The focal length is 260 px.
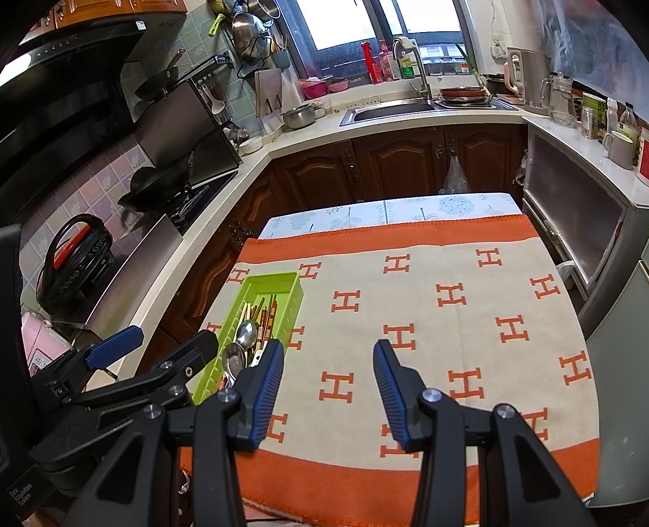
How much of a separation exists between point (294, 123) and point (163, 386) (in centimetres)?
132.8

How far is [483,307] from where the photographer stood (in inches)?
13.24

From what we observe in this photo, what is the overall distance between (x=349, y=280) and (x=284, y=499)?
14.51 inches

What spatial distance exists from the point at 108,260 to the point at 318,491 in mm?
687

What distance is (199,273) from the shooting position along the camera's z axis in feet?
2.047

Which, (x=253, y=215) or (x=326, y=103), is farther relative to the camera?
(x=326, y=103)

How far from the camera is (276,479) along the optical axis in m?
0.239

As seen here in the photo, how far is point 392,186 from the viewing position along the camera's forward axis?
103.9 centimetres

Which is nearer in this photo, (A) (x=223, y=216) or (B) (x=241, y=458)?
(B) (x=241, y=458)

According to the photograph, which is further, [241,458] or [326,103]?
[326,103]

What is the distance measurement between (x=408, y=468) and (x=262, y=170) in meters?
0.999

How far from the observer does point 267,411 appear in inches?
3.17

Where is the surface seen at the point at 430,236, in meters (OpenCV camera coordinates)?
(0.209, -0.056, 0.482)

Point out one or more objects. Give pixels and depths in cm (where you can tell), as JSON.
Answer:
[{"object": "tray", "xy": [293, 292], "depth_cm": 42.8}, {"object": "bare cloth", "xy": [454, 326], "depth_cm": 33.3}, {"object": "sink", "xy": [391, 110]}, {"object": "spoons", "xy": [247, 334], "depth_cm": 41.8}]

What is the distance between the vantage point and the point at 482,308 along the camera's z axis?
0.335 meters

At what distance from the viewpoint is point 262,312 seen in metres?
0.456

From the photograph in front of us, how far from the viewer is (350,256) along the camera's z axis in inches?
20.12

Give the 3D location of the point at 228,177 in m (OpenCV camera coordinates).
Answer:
(-0.365, -0.332, 0.901)
